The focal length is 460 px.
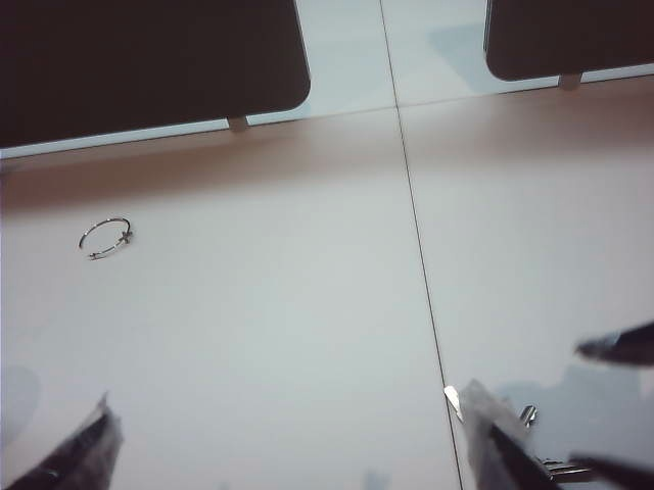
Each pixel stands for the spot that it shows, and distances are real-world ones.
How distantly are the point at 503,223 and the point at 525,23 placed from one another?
0.724 feet

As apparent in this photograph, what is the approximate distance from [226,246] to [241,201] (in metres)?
0.064

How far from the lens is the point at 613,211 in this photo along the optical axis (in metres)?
0.414

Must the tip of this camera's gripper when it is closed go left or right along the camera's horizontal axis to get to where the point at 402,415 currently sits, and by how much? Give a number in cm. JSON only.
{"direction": "right", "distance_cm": 5.5}

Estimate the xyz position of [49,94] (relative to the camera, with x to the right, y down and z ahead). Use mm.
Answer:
(-327, -174, 532)

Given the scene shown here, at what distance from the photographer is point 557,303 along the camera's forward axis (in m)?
0.363

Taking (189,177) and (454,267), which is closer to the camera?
(454,267)

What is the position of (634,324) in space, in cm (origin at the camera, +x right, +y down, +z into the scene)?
(21.9, 5.7, 34.2)

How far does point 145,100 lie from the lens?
0.543 metres

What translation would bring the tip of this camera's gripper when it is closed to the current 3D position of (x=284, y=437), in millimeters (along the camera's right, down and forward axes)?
(-27, 97, 232)

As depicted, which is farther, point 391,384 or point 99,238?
point 99,238

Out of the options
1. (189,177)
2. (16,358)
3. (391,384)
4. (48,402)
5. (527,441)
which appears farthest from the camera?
(189,177)

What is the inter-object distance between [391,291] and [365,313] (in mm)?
31

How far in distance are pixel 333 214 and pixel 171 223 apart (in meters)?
0.176

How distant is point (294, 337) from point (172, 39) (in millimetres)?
339

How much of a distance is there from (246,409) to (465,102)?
0.426m

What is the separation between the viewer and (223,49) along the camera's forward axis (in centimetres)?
49.7

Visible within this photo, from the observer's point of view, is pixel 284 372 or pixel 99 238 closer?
pixel 284 372

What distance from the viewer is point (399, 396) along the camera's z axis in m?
0.333

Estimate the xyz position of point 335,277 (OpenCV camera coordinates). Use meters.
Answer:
(0.000, 0.028, 0.413)

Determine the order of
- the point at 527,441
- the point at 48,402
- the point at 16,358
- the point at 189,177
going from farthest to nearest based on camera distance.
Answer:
the point at 189,177, the point at 16,358, the point at 48,402, the point at 527,441

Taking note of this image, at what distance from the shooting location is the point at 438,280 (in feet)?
1.292

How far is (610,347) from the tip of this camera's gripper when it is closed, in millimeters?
182

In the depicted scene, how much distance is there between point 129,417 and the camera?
356mm

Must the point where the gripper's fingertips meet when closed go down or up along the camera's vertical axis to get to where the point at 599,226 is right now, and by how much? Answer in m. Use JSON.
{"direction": "up", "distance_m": 0.055}

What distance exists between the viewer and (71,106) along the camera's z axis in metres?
0.546

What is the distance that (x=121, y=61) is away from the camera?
0.503m
